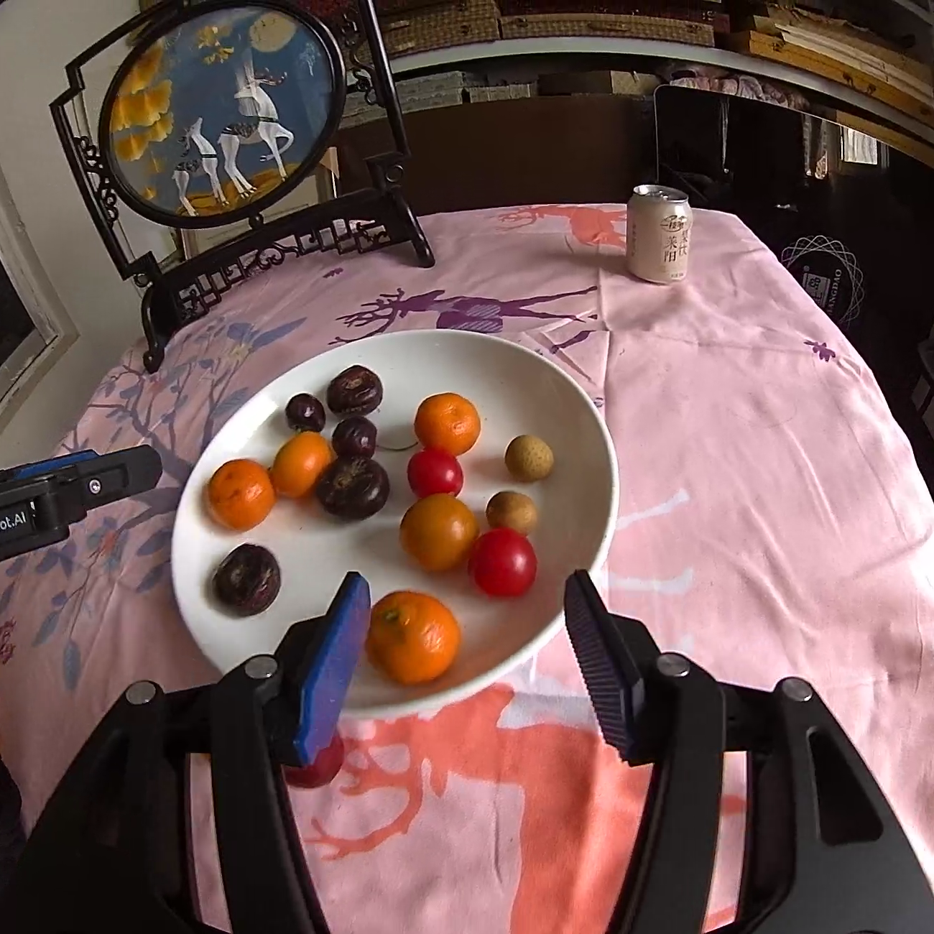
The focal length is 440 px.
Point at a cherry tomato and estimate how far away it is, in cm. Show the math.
Position in the image: (501, 565)
Opposite edges: (468, 562), (536, 562)
Apparent size = 536 - 468 = 68 px
True size ≈ 3.0 cm
Depth = focal length × true size / apparent size = 440 × 3.0 / 68 = 19.4 cm
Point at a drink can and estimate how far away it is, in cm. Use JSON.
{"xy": [657, 212], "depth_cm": 32.3}
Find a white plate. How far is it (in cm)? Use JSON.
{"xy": [521, 394], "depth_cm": 27.2}
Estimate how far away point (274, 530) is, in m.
0.247
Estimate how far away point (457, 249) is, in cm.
48.1
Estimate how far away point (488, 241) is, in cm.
48.3
